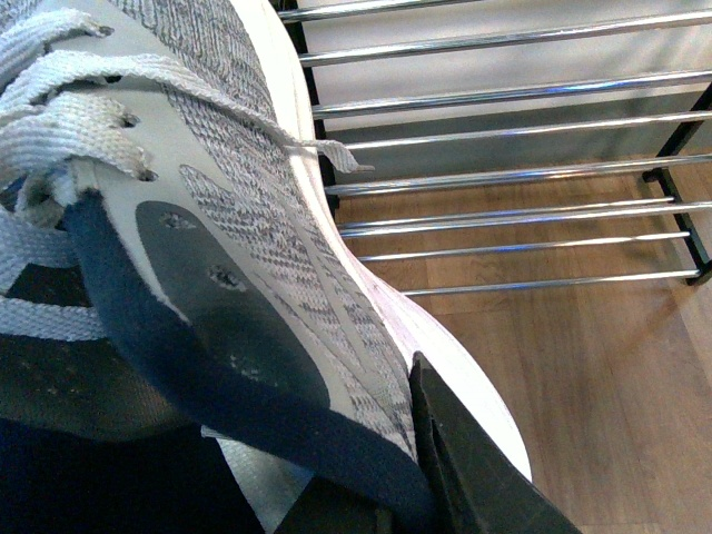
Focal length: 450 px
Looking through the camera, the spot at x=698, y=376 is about 54.6 cm away.
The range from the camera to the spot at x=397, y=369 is 8.9 cm.
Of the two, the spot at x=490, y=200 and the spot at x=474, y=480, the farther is the spot at x=490, y=200.
